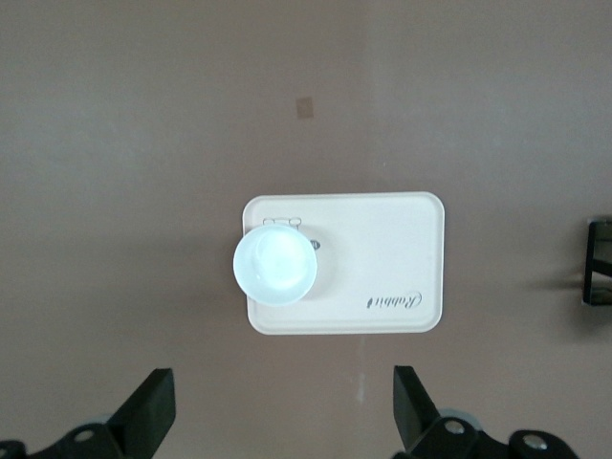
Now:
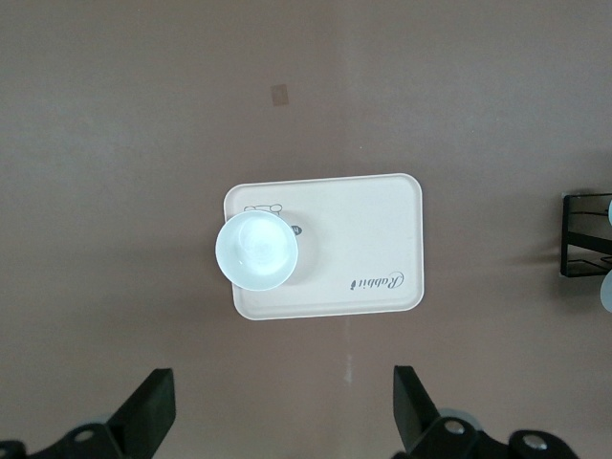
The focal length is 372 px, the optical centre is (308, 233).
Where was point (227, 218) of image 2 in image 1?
[245, 230]
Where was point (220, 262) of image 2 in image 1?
[237, 275]
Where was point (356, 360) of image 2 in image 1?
[369, 379]
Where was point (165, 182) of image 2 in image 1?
[185, 190]
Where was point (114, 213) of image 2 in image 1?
[131, 220]
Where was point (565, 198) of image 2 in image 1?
[591, 224]
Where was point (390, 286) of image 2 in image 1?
[407, 306]
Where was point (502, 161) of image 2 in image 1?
[528, 184]
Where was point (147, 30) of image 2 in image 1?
[175, 37]
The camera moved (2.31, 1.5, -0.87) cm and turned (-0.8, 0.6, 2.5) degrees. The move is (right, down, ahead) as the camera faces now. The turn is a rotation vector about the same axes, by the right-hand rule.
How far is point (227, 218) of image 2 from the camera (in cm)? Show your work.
Same point in image 1: (245, 230)
Lens distortion: small
Corrected for the turn = (245, 230) rotated by (0.8, -0.6, -2.5) degrees = (241, 228)
Shift in x = 241 - 227 = 14 px
Pixels from centre = 241 - 308 = -67 px
Depth = (focal length * move right - pixels from centre * move ahead) / shift = (372 * 2.31 - (-67) * (-0.87)) / 14 = (859.32 - 58.29) / 14 = 801.03 / 14 = 57.2 cm
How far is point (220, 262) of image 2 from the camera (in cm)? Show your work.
Same point in image 1: (237, 275)
Lens distortion: small
Corrected for the turn = (237, 275) rotated by (0.8, -0.6, -2.5) degrees = (235, 273)
Shift in x = 235 - 220 = 15 px
Pixels from centre = 235 - 308 = -73 px
Depth = (focal length * move right - pixels from centre * move ahead) / shift = (372 * 2.31 - (-73) * (-0.87)) / 15 = (859.32 - 63.51) / 15 = 795.81 / 15 = 53.1 cm
